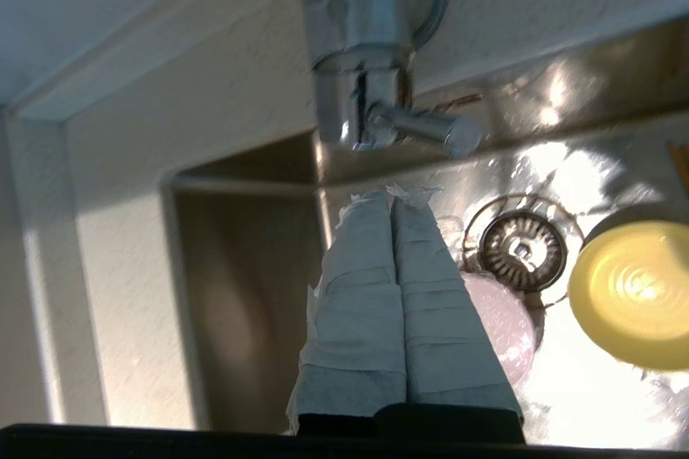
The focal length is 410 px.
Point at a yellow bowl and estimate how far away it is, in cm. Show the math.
Location: (658, 293)
Opposite edges: (657, 370), (664, 221)
Span in pixels = sqrt((664 - 657)^2 + (370 - 221)^2) = 149 px
Physical span ≈ 12.6 cm
Depth = focal length * physical span / span in pixels = 410 * 12.6 / 149 = 34.7 cm
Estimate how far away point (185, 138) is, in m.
0.349
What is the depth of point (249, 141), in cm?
31.1
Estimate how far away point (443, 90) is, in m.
0.237
